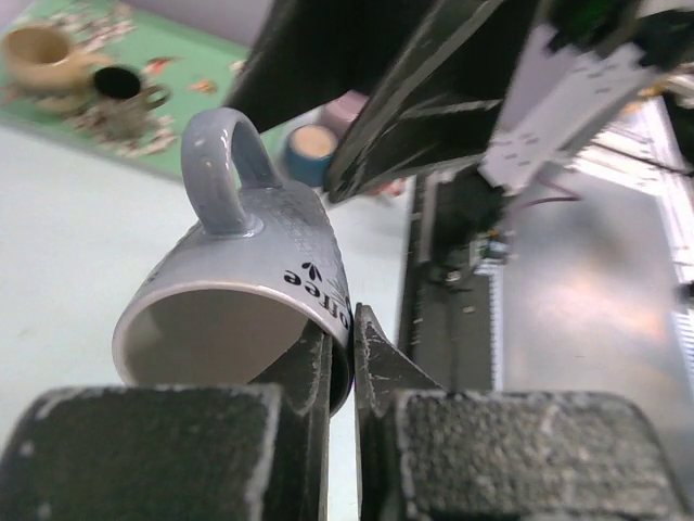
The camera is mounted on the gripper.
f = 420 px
(1) Work out how far the point at x=361, y=382 is from the camera's viewpoint.
A. 8 centimeters
B. 15 centimeters
C. 3 centimeters
D. 5 centimeters
Solution: A
(2) Which is closest to the camera between the point at x=275, y=323 and the point at x=336, y=293?
A. the point at x=336, y=293
B. the point at x=275, y=323
Solution: A
(3) Guess how far the point at x=486, y=319 is from the lens.
A. 25 centimeters
B. 40 centimeters
C. 62 centimeters
Solution: C
